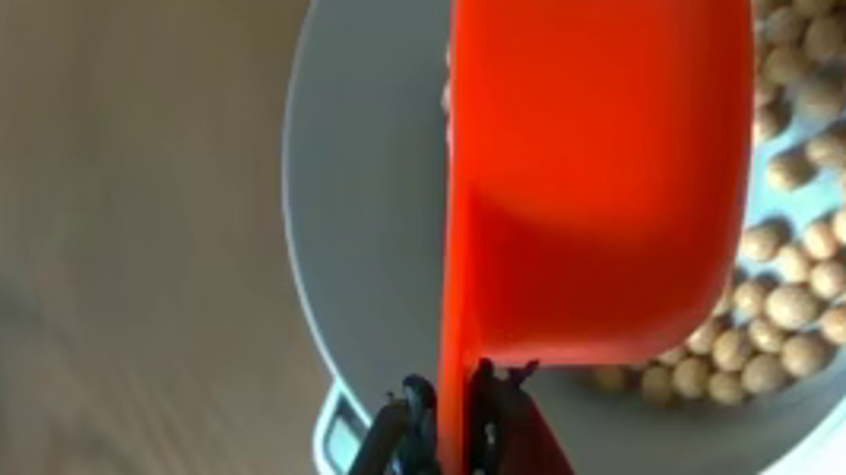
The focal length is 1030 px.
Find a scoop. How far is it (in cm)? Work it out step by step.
Location: (603, 23)
Endpoints: (450, 152), (745, 164)
Size in pixels = √((745 - 450)² + (164 - 152)²) = 295 px
Physical size ≈ 2.8 cm
Distance from the camera = focal length × physical size / size in pixels = 1030 × 2.8 / 295 = 9.8 cm
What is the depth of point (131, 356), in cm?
36.9
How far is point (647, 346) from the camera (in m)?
0.099
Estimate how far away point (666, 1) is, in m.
0.096
